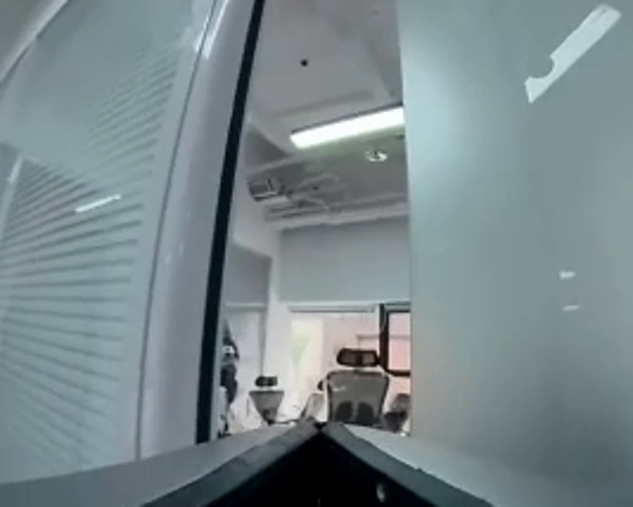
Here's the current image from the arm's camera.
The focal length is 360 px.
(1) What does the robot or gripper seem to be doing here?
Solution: It seems to be moving up to or through an opening into a room.
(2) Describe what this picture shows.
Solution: A tilted-up view through a gap between pale panels shows an office with mesh-backed chairs, a pale ceiling and exposed fixtures overhead.
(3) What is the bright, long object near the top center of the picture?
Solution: It is a ceiling light.
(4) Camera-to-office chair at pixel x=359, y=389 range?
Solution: About 234 centimetres from the camera.
